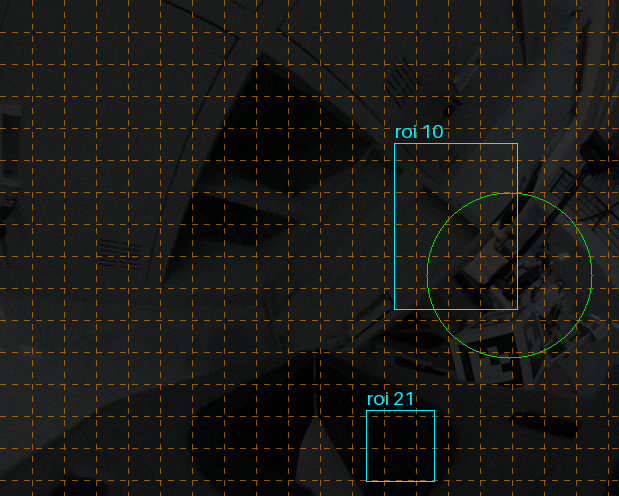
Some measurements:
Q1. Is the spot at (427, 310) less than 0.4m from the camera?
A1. no

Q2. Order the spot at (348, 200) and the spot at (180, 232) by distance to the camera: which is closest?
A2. the spot at (348, 200)

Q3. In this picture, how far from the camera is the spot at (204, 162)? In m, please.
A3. 0.26m

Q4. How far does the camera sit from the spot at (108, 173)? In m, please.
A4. 0.21m

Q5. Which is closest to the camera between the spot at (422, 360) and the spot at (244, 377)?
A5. the spot at (244, 377)

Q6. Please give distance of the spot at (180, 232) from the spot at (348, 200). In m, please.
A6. 0.40m

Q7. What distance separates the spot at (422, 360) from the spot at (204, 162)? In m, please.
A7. 0.35m

